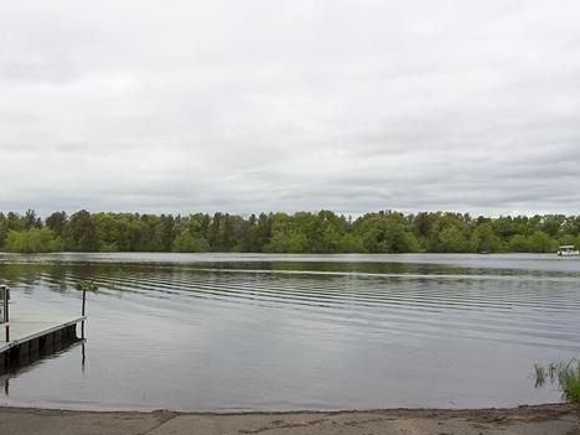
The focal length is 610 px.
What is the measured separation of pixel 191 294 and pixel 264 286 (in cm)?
742

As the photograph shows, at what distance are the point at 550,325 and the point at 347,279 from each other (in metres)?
25.8

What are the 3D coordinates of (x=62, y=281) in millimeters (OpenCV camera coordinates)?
(-17193, 4872, 44778)

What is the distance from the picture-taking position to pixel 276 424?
837 cm

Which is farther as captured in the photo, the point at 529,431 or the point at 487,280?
the point at 487,280

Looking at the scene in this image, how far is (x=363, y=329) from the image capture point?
74.7 feet

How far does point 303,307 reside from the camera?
2958 centimetres

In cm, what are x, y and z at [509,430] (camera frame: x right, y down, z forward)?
(265, 259, 777)

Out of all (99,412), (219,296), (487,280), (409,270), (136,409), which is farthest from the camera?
(409,270)

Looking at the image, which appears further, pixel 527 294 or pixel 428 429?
pixel 527 294

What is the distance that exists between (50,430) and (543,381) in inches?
440

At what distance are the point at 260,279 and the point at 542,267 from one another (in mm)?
43875

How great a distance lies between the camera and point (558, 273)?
6340cm

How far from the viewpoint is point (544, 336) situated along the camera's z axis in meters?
22.1

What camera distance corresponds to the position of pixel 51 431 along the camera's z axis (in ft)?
23.9

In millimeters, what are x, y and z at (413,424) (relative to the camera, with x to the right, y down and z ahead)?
(1563, 2661, 8086)

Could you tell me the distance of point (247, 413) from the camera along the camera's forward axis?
31.1 feet

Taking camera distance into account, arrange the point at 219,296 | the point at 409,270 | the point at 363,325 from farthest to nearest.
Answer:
the point at 409,270
the point at 219,296
the point at 363,325

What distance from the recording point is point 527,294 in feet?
127

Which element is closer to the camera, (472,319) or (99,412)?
(99,412)

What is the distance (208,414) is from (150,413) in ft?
2.83

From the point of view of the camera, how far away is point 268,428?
801 centimetres

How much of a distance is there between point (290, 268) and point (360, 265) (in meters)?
11.5
